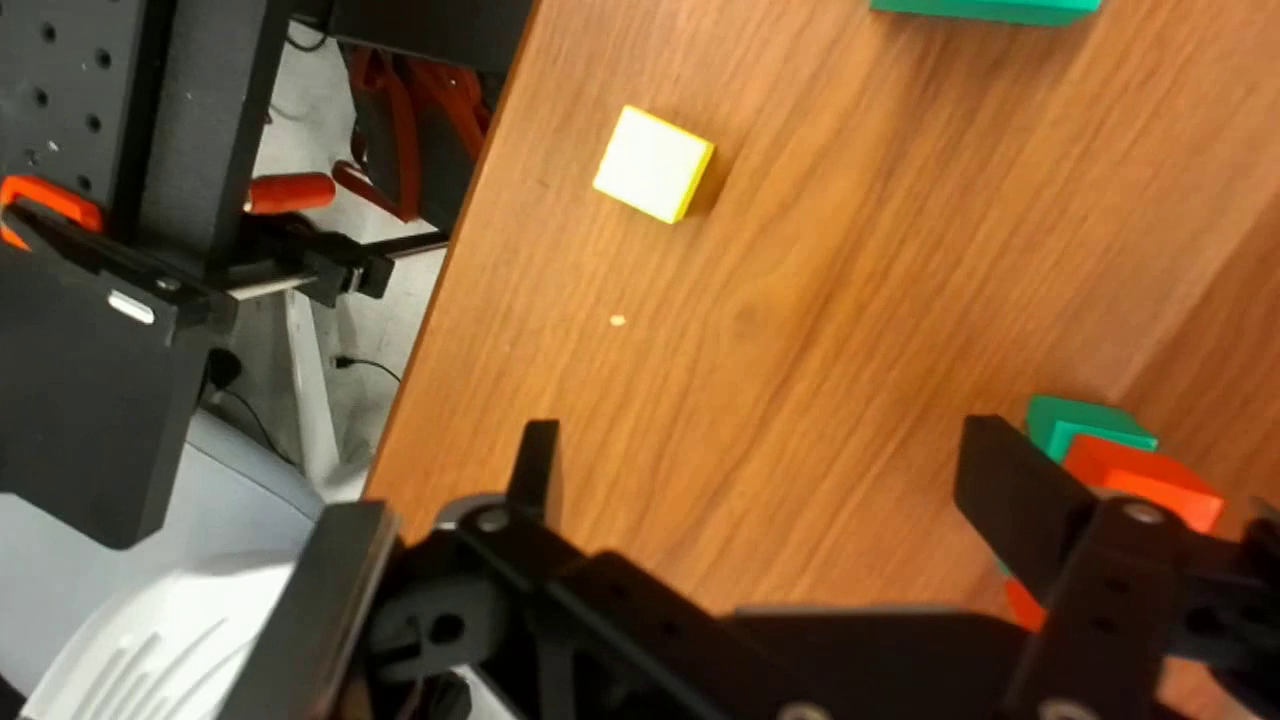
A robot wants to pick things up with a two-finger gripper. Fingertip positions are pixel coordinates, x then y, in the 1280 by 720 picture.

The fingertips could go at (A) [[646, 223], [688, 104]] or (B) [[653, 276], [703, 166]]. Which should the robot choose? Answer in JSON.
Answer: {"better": "A", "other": "finger_hits_object"}

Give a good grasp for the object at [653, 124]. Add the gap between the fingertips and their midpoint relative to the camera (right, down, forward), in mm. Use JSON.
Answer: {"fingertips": [[596, 132], [729, 196]], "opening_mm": 54, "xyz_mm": [8, -72, 266]}

